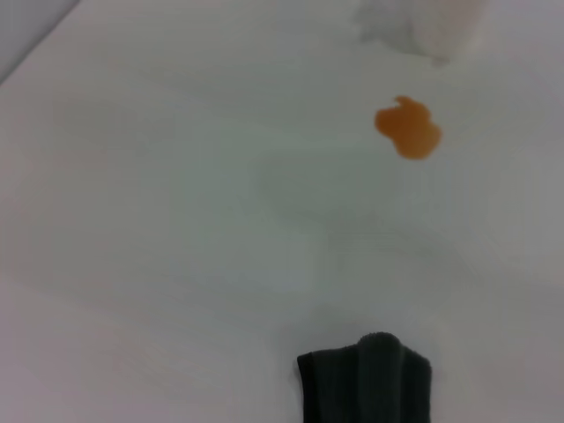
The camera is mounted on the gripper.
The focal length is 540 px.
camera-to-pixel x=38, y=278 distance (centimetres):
34.8
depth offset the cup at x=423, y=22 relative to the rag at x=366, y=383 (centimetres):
14.8
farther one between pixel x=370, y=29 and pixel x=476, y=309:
pixel x=370, y=29
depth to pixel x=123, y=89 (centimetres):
44.5
